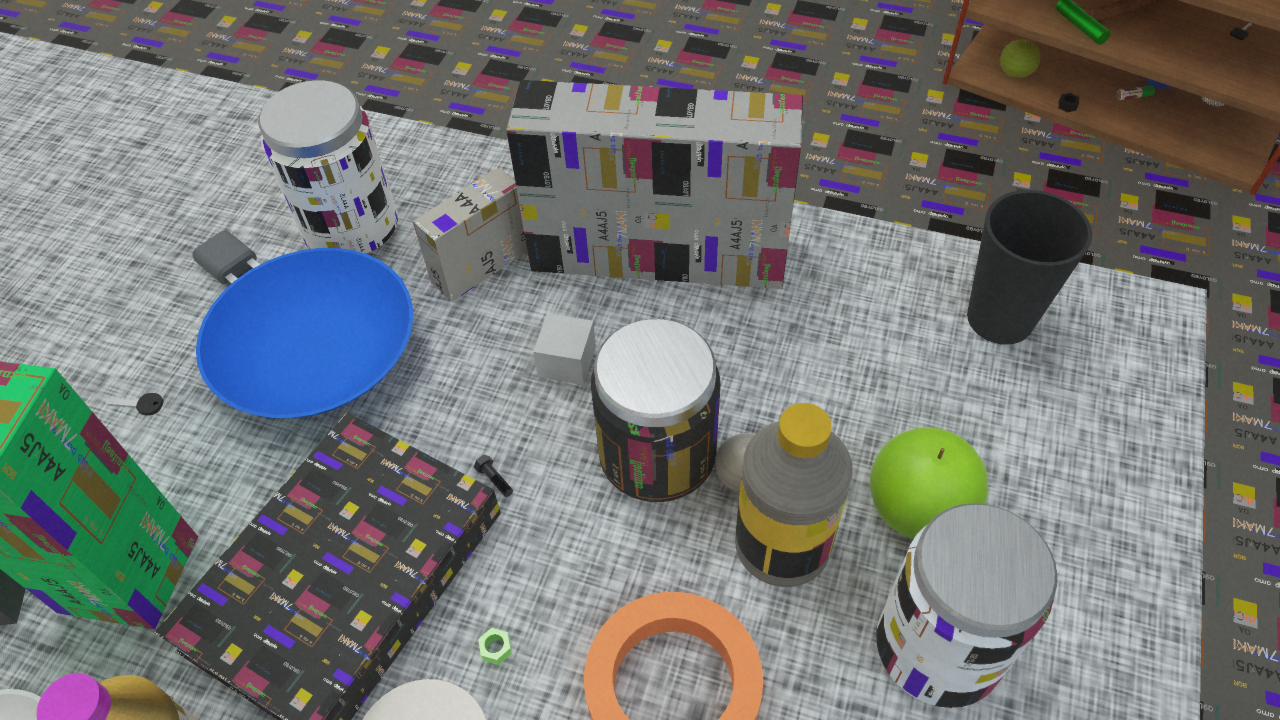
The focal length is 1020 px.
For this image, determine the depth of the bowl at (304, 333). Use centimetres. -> 82.9 centimeters or so.
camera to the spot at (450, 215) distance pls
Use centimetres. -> I'd say 80.2 centimeters.
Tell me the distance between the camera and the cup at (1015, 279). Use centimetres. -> Depth: 73.7 centimeters.
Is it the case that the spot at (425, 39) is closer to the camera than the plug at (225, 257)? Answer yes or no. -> no
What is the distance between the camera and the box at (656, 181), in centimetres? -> About 76.4 centimeters from the camera.
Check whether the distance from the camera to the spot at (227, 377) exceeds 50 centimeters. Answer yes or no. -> yes
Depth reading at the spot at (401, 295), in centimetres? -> About 81.2 centimeters from the camera.
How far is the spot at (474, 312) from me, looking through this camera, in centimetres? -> 84.2 centimeters or so.
